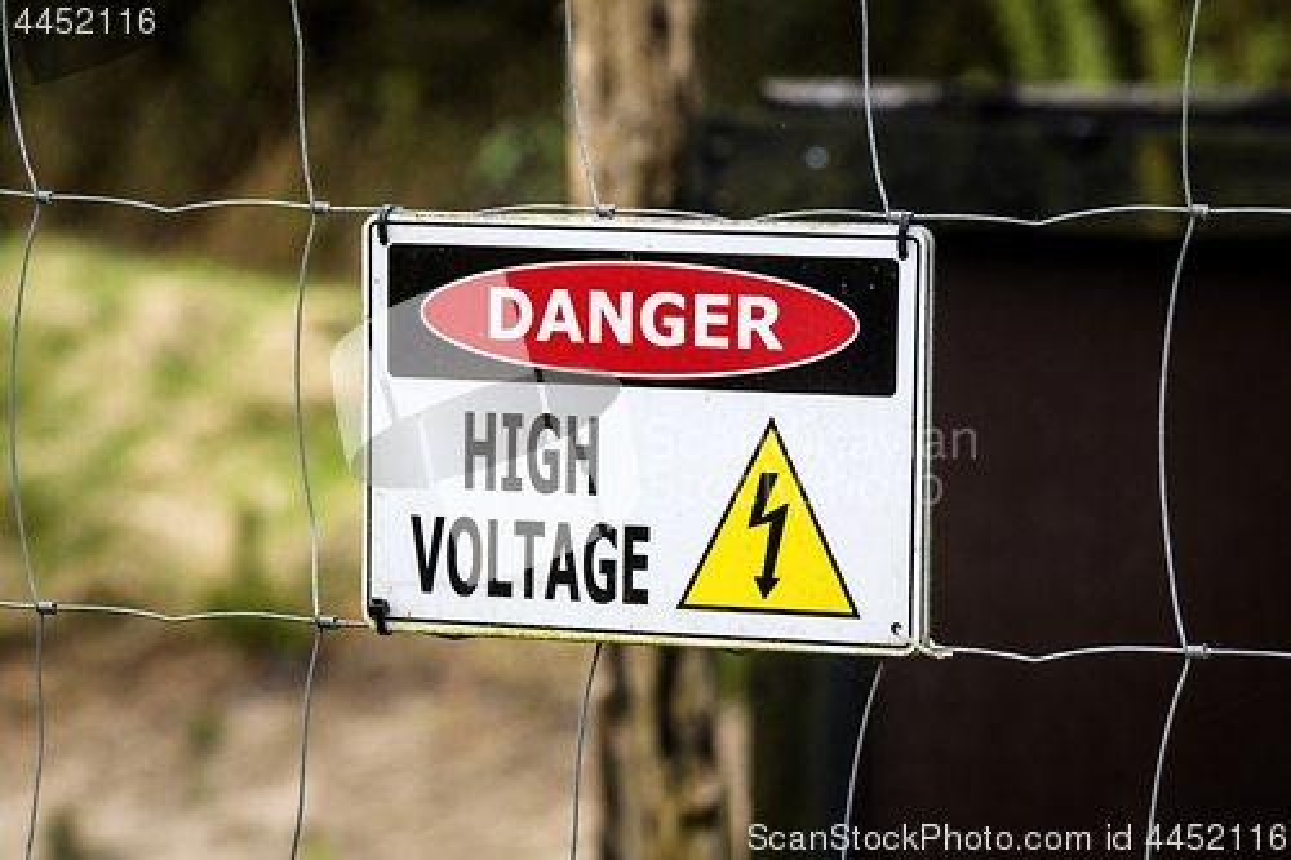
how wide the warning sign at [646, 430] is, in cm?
29.8 centimetres.
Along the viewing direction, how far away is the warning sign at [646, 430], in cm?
93.1 centimetres.
